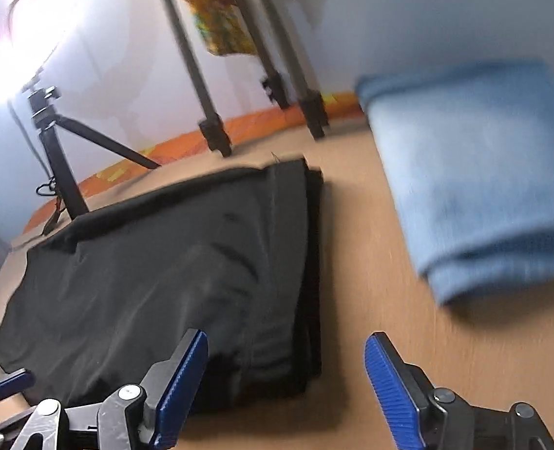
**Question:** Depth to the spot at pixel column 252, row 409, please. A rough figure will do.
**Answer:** Somewhere near 6 in.

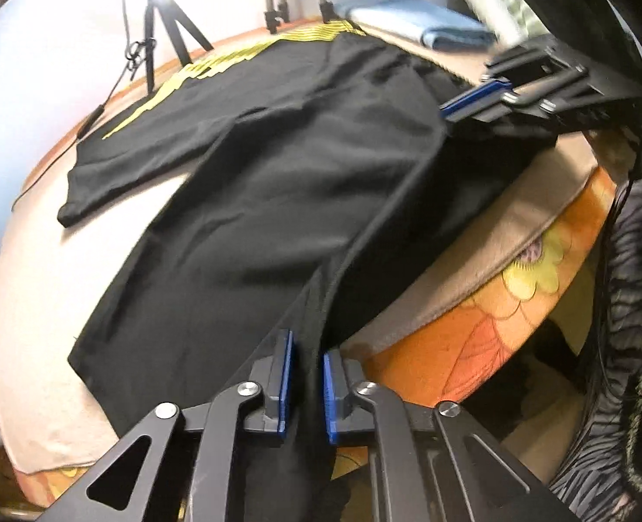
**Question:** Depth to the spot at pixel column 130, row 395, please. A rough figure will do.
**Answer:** Somewhere near 4 in.

